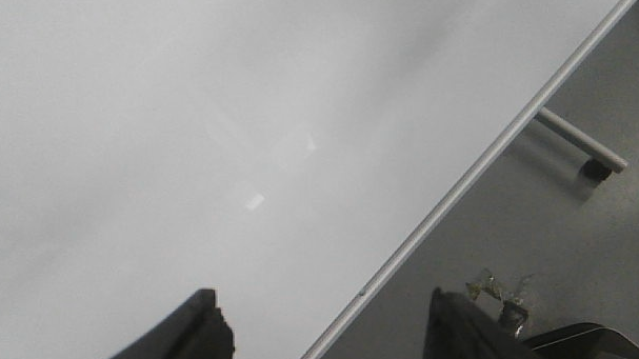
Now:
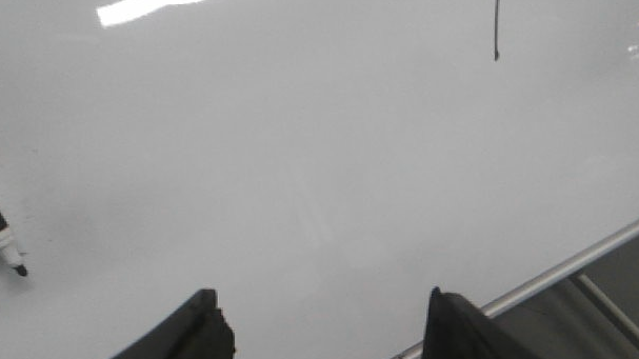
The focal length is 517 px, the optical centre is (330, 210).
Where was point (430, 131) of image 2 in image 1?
[320, 66]
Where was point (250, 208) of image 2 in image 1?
[145, 232]
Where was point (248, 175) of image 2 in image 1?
[128, 198]
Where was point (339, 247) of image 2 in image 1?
[263, 229]
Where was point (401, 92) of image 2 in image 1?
[272, 33]
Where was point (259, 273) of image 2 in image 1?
[185, 289]
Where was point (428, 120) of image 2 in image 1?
[315, 54]
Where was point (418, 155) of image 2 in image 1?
[316, 98]
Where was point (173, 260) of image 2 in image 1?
[81, 319]
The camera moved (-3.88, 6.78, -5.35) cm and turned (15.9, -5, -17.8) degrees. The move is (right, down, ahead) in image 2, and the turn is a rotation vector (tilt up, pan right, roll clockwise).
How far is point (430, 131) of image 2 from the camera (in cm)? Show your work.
Same point in image 1: (320, 66)
Lens distortion: small
Corrected for the turn = (320, 66) rotated by (-15.9, 5, 17.8) degrees = (386, 221)
Parallax in y = 221 - 131 = 90 px
Pixels from centre = 221 - 210 = 11 px
Depth = (focal length · move down - pixels from centre · move ahead) / parallax = (517 · 6.78 - 11 · (-5.35)) / 90 = (3505.26 - (-58.85)) / 90 = 3564.11 / 90 = 39.6 cm
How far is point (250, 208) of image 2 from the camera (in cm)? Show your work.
Same point in image 1: (145, 232)
Lens distortion: small
Corrected for the turn = (145, 232) rotated by (-15.9, 5, 17.8) degrees = (168, 323)
Parallax in y = 323 - 208 = 115 px
Pixels from centre = 323 - 210 = 113 px
Depth = (focal length · move down - pixels from centre · move ahead) / parallax = (517 · 6.78 - 113 · (-5.35)) / 115 = (3505.26 - (-604.55)) / 115 = 4109.81 / 115 = 35.7 cm
